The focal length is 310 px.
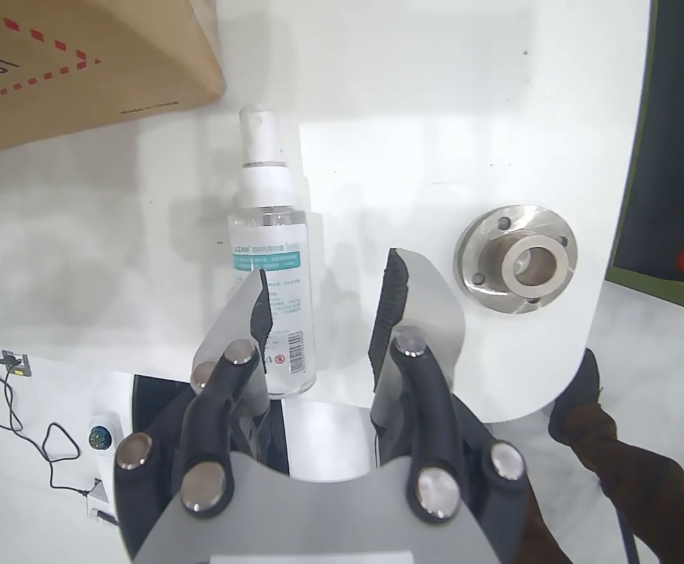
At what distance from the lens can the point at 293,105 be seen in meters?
0.157

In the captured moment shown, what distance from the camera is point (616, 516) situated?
3.001ft

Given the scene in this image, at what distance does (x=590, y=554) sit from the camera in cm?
95.6

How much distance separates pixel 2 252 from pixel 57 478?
1.360m

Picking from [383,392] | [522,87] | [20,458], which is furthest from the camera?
[20,458]

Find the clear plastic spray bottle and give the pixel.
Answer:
(269, 252)

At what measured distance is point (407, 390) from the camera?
0.080 m

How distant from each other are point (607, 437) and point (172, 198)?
37.28 inches

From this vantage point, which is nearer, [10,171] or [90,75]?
[90,75]

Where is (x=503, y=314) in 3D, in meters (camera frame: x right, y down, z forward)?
(0.088, 0.017, 0.171)

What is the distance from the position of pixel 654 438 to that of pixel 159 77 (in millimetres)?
1324

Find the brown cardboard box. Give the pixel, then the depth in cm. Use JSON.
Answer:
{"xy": [54, 45], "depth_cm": 8.6}

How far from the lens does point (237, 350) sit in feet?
0.287

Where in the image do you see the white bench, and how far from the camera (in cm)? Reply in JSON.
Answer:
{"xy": [443, 76], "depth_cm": 14.7}

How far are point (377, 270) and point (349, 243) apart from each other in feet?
0.070

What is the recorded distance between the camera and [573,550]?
958 mm

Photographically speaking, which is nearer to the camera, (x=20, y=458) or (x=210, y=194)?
(x=210, y=194)

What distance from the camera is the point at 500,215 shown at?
15.4cm

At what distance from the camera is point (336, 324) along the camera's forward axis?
0.183 meters

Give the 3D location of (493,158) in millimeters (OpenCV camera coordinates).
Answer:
(75, -62, 153)
